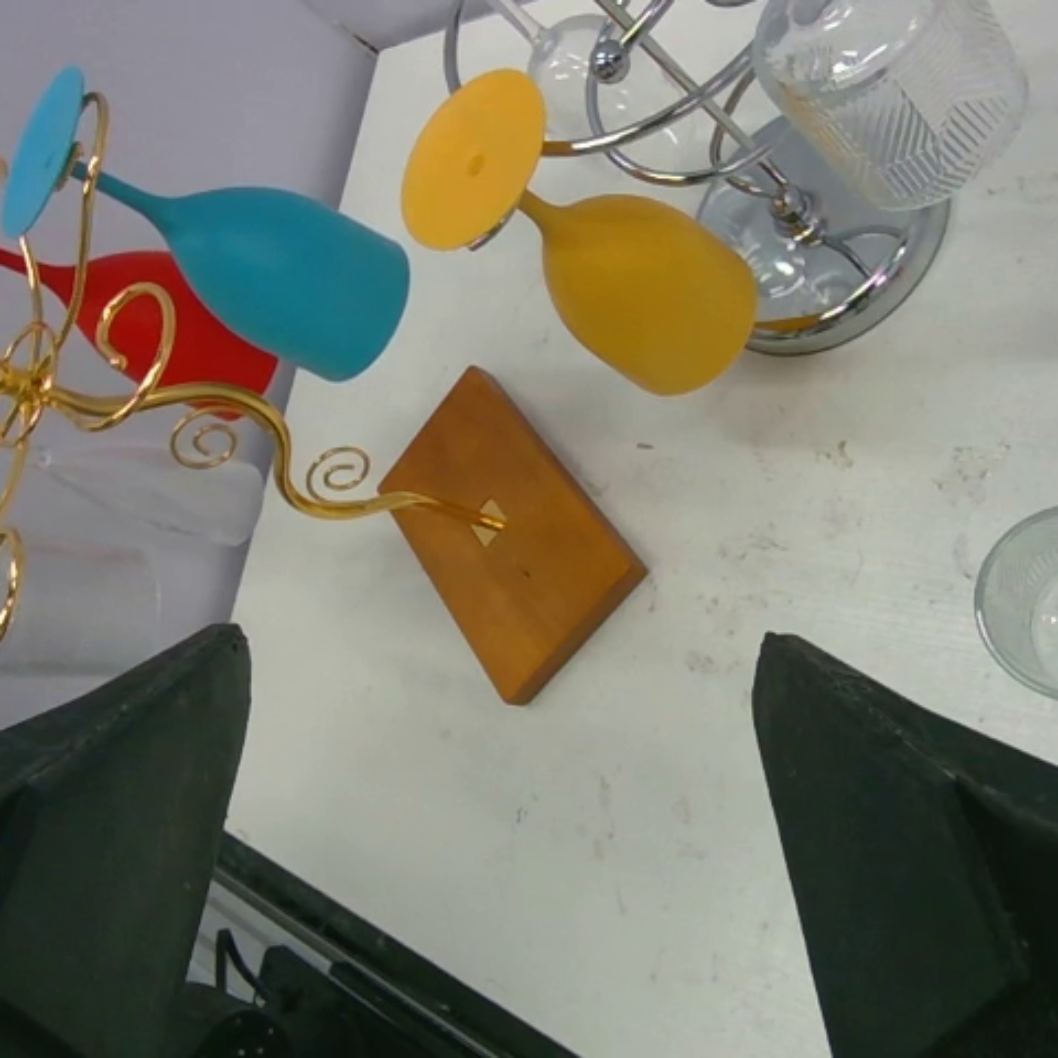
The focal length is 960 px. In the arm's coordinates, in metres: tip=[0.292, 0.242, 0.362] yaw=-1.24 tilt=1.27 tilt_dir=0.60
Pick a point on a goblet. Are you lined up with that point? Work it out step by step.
Goblet: at (294, 274)
Where the gripper would land if lowered straight down: (1049, 757)
Error right in the picture ≈ -0.230 m
Error up in the picture ≈ 0.215 m
Picture right, in the arm's axes = (cos(yaw), sin(yaw)) = (cos(-1.24), sin(-1.24)) = (0.325, -0.946)
Picture up, in the arm's axes = (-sin(yaw), cos(yaw)) = (0.946, 0.325)
Move = error right * picture right + error up * picture up = -0.230 * (0.325, -0.946) + 0.215 * (0.946, 0.325) = (0.129, 0.287) m
New position = tip + move = (0.292, 0.242) + (0.129, 0.287) = (0.421, 0.529) m
Distance to move = sqrt(0.129^2 + 0.287^2) = 0.315 m
Lined up (within 0.02 m)? 0.315 >= 0.02, so no
